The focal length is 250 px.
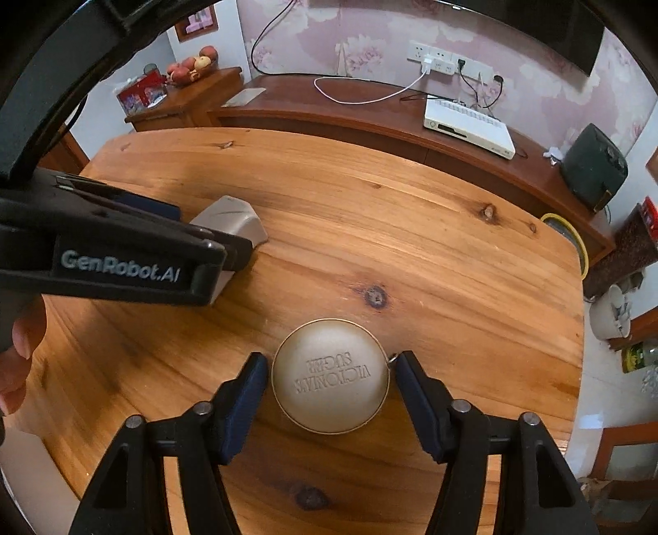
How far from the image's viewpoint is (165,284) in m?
0.064

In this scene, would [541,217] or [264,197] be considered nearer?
[264,197]

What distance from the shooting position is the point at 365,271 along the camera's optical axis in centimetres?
14.0

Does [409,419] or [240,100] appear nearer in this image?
[409,419]

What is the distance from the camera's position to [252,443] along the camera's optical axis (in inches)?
4.15

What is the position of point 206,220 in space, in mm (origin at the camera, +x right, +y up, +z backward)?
(-75, 41, -133)

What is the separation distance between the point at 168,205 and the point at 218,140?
0.360ft

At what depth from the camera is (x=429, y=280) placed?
5.43 inches

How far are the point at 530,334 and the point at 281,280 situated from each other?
158mm

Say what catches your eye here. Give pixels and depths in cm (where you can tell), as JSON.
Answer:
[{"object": "dark green appliance", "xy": [594, 167]}, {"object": "wall socket strip", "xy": [440, 62]}, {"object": "small side cabinet", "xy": [185, 99], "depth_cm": 63.0}, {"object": "white set-top box", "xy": [469, 128], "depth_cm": 59.4}]

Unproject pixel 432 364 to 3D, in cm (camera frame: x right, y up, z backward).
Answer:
(5.2, -3.8, -12.0)

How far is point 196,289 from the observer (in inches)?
2.95

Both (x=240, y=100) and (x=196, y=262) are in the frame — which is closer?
(x=196, y=262)

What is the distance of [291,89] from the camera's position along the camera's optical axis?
772 millimetres

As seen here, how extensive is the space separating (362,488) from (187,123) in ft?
3.664

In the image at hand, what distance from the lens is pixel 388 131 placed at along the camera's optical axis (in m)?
0.648

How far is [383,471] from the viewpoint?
100mm
